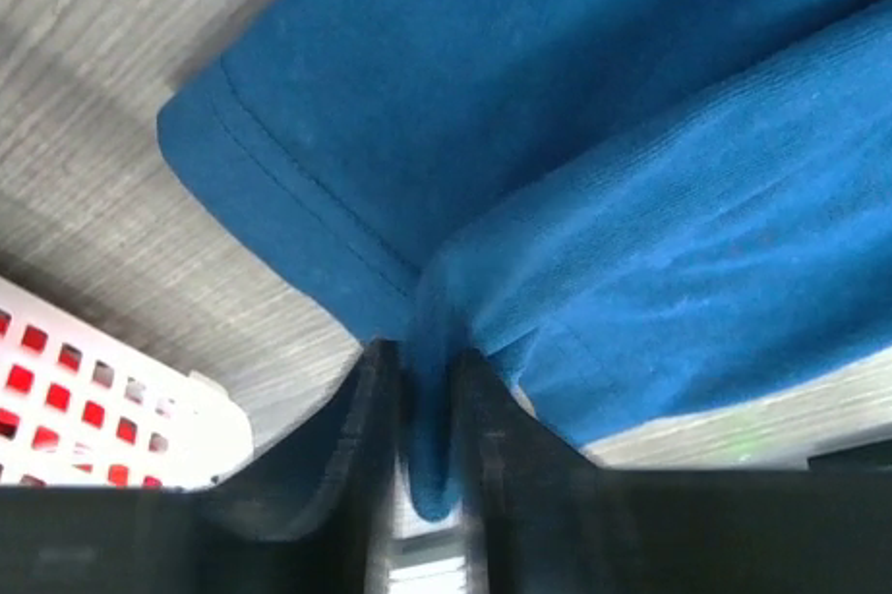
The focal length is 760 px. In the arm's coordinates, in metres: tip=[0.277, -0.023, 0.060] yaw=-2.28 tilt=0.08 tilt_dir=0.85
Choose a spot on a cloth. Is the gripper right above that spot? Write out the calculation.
Cloth: pixel (658, 107)
Where the gripper would land: (441, 205)
Gap right in the picture: about 0.042 m
Gap up in the picture: about 0.032 m
Picture right, in the arm's axes = (cos(yaw), sin(yaw)) = (cos(-2.28), sin(-2.28)) = (-0.651, -0.759)
Picture up, in the arm's axes = (-sin(yaw), cos(yaw)) = (0.759, -0.651)
Move = gap right * picture right + gap up * picture up = 0.042 * (-0.651, -0.759) + 0.032 * (0.759, -0.651) = (-0.003, -0.053) m
Target = tip + move = (0.277, -0.023) + (-0.003, -0.053) = (0.274, -0.076) m
Length of the move = sqrt((-0.003)^2 + (-0.053)^2) = 0.053 m
Lined up (within 0.02 m)? 0.053 >= 0.02, so no
